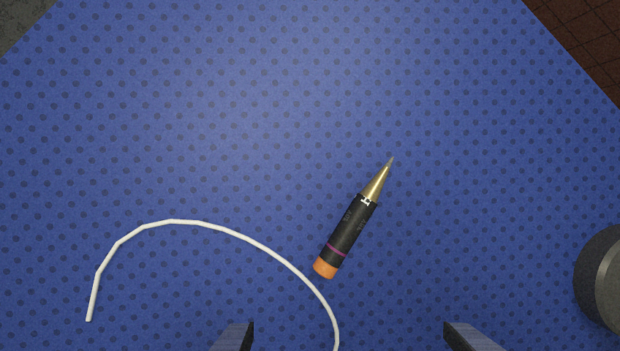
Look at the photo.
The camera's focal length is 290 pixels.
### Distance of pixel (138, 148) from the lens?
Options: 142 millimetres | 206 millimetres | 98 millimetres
206 millimetres

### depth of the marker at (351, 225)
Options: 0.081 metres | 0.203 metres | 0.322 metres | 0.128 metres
0.203 metres

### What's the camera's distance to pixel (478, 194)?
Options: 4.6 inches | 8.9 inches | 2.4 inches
8.9 inches

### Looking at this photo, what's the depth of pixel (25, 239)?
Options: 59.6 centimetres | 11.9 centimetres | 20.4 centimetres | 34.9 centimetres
20.4 centimetres

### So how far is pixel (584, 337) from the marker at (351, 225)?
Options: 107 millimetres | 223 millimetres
223 millimetres

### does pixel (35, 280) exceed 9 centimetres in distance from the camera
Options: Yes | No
Yes

